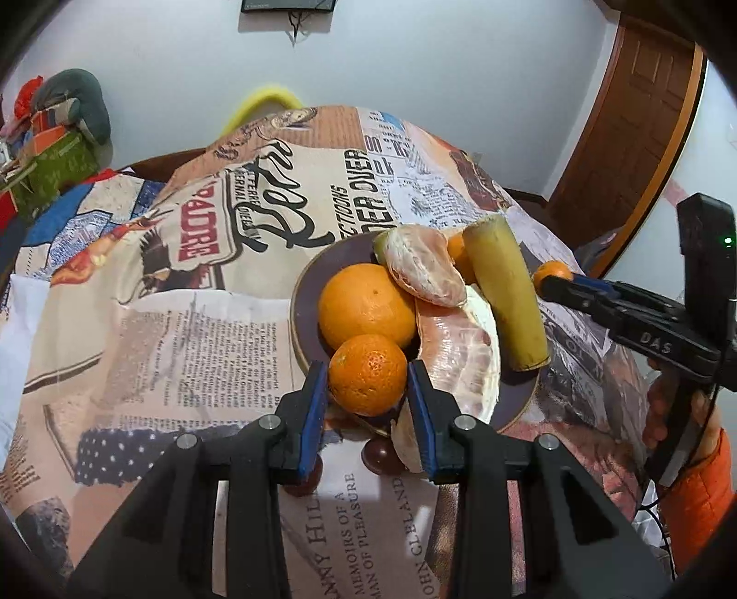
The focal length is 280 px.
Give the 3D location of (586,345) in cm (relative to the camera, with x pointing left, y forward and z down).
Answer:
(-23.0, 23.3, 5.1)

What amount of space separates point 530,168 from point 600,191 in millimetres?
588

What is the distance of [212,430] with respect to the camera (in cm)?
12.3

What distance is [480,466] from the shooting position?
0.06 meters

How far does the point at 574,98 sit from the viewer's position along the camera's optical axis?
1257 millimetres

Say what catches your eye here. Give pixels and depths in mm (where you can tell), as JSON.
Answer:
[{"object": "pomelo slice", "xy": [408, 438]}, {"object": "small tangerine", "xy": [367, 369], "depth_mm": 113}, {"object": "orange sleeve", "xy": [691, 479]}, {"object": "dark plate", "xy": [298, 300], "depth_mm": 186}, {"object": "newspaper-print cloth", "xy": [194, 332], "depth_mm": 160}]

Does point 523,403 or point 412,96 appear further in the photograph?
point 412,96

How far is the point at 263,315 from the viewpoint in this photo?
7.46 inches

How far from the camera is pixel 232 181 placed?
28.9cm

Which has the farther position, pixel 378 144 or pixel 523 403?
pixel 378 144

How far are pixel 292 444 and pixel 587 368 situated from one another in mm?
268

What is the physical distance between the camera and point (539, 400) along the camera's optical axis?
17.9 centimetres

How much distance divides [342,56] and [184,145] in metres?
0.88

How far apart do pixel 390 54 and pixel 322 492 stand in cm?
154.7

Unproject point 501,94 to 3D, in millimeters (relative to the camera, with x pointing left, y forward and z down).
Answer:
(-791, 1244, -1216)

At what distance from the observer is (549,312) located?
250 mm

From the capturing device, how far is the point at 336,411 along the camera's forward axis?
15.6cm

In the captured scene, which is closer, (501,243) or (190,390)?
(190,390)
